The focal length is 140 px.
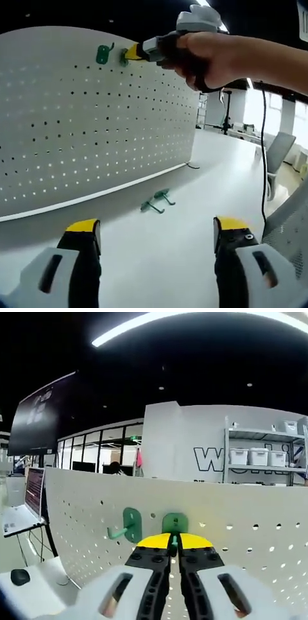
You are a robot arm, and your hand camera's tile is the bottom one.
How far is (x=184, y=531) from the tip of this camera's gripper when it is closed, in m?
0.010

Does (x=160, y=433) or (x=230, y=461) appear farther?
(x=160, y=433)

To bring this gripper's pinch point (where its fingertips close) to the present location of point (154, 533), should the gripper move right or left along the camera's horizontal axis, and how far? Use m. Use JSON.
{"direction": "left", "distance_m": 0.030}

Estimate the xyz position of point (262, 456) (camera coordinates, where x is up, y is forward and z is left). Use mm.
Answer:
(157, 1490, -1531)

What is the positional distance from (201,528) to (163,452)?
2.568 metres

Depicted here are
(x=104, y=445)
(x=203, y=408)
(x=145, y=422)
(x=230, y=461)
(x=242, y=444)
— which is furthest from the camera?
(x=104, y=445)

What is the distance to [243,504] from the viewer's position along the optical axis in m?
0.095

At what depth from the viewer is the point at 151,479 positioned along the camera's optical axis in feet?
0.444

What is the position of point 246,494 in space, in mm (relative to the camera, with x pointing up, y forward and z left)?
(-25, 94, -78)

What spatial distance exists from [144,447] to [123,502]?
2700 millimetres

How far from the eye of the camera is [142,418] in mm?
3485

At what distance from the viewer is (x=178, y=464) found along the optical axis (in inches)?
103.63

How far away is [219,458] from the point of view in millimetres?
2319

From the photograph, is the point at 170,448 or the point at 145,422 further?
the point at 145,422

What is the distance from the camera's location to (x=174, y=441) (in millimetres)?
2591

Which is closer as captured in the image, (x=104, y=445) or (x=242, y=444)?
(x=242, y=444)

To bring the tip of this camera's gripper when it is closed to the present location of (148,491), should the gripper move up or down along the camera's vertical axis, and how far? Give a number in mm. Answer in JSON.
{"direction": "up", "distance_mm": 33}

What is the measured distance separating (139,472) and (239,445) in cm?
201.8

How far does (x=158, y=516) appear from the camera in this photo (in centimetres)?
13.0

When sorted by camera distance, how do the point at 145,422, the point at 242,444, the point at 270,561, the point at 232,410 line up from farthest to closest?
the point at 145,422 → the point at 232,410 → the point at 242,444 → the point at 270,561

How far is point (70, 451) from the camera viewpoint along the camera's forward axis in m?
4.762

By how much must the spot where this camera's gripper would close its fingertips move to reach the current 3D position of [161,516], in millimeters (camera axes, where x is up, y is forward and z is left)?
(8, 6, 22)

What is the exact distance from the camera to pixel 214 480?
7.660ft

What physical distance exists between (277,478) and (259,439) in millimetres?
830

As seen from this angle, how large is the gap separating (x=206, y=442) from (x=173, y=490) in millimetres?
2557

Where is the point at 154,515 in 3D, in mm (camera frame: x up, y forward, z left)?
(-52, 135, 1)

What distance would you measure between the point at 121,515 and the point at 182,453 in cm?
255.6
